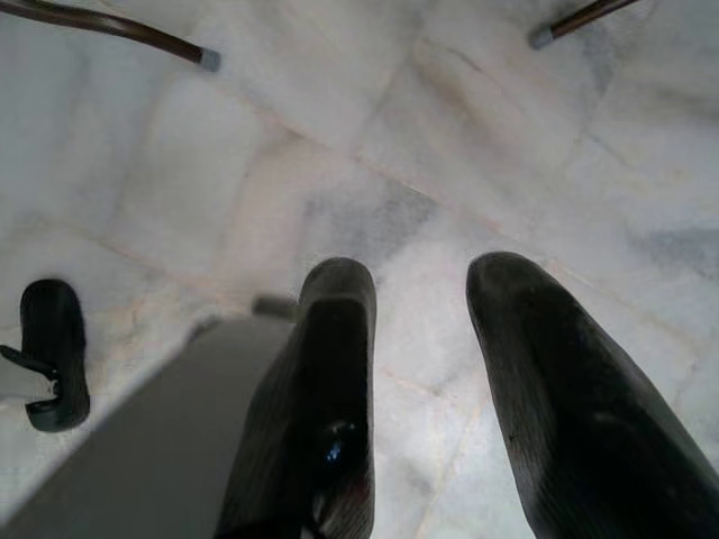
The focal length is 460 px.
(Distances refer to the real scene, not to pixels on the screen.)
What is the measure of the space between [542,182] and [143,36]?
1.793 feet

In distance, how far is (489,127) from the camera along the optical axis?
64.7 cm

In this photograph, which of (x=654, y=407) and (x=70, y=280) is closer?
(x=654, y=407)

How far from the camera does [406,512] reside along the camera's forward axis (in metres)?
0.621

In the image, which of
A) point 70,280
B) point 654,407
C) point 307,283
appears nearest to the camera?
point 654,407

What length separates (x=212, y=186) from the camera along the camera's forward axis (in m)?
0.613

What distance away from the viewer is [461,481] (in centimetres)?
63.8

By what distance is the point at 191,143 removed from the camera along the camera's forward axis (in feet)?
2.020

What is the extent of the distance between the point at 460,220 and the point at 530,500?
0.595 m

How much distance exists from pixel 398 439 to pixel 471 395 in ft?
0.394

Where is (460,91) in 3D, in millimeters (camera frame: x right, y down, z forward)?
(145, -247, 650)

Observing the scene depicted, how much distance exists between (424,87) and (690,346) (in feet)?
1.800

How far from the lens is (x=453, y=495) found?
24.96 inches

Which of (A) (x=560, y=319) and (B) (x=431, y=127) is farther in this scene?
(B) (x=431, y=127)

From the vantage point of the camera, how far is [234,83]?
0.619 m

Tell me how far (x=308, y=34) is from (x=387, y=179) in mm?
228

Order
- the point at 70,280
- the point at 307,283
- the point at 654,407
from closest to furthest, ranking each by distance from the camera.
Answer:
the point at 654,407, the point at 307,283, the point at 70,280

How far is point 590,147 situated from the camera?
26.38 inches

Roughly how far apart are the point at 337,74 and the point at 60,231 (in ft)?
1.387

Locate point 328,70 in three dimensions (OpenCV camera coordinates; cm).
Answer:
(-4.1, -26.7, 62.6)

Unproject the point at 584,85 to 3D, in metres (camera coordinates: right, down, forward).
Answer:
(0.330, -0.260, 0.661)

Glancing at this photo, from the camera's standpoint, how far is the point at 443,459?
63.3 cm

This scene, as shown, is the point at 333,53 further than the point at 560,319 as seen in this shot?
Yes
